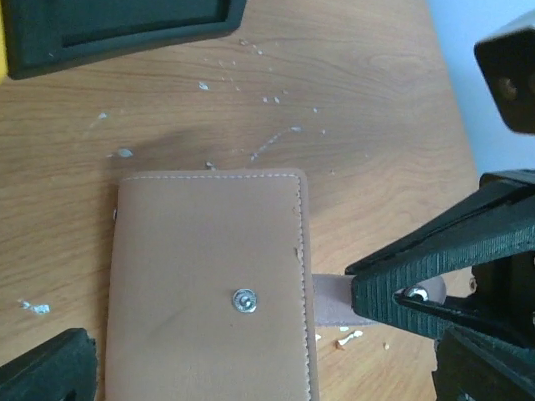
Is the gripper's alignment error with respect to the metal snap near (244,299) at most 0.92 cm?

no

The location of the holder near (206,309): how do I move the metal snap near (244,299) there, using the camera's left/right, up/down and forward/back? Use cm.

left: 1.4, down: 0.3, back: 0.1

